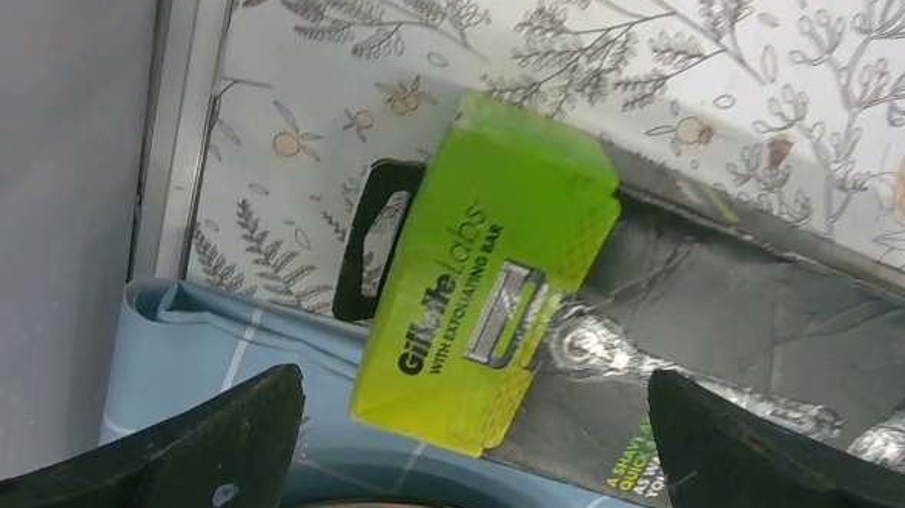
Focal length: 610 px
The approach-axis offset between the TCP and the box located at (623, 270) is 1.3 inches.
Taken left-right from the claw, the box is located 1.6 inches to the right.
